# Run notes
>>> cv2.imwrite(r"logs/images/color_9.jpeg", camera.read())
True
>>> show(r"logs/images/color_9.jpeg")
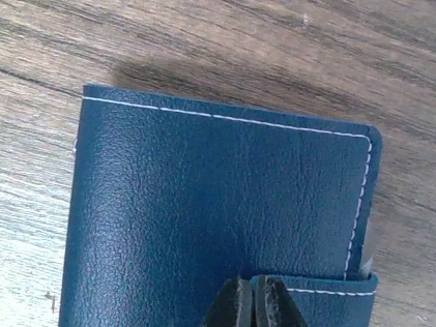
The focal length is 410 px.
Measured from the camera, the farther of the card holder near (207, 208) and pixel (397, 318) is pixel (397, 318).
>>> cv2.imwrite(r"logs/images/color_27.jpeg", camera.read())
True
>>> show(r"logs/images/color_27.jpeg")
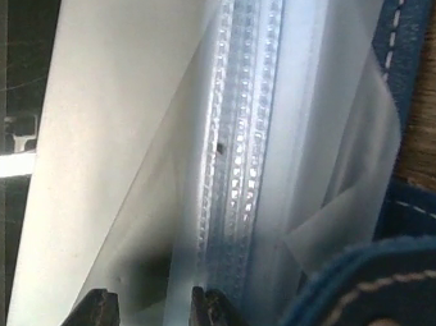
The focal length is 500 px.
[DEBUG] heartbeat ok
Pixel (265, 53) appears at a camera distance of 8 centimeters.
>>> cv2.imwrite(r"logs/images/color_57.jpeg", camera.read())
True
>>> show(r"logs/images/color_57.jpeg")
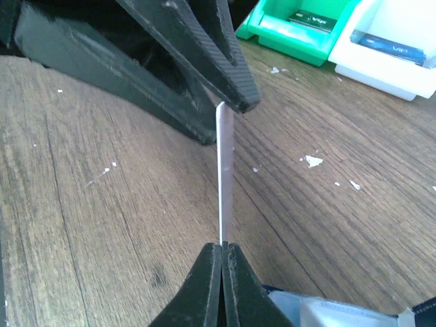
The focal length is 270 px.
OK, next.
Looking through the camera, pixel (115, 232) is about 20 centimeters away.
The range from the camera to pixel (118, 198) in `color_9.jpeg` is 10 centimeters.
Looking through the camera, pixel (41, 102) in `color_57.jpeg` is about 29 centimeters away.
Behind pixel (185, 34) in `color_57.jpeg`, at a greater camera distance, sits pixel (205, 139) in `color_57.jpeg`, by 2 centimeters.
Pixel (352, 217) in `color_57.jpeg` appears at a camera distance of 21 centimeters.
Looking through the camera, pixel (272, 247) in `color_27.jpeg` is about 9 centimeters away.
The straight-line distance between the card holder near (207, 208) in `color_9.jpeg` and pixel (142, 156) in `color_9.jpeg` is 2 centimeters.
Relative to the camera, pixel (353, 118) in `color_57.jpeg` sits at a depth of 30 centimeters.
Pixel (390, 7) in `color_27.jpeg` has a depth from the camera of 7 centimeters.
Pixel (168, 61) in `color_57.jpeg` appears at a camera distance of 9 centimeters.
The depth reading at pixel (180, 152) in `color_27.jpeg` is 9 centimeters.
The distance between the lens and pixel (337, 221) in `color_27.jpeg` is 8 centimeters.
